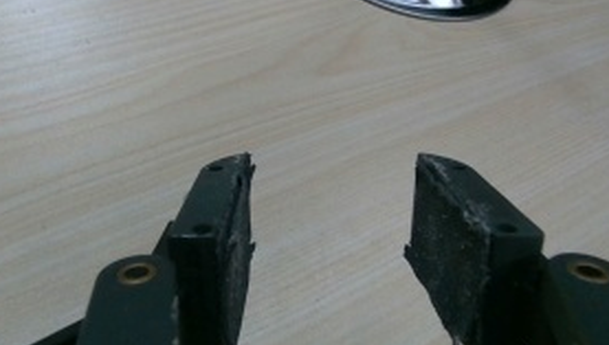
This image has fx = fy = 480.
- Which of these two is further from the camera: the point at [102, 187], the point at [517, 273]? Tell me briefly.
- The point at [102, 187] is the farther one.
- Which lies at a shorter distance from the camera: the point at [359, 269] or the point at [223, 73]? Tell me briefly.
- It's the point at [359, 269].
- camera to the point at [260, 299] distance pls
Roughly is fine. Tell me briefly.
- Depth: 17 centimeters.
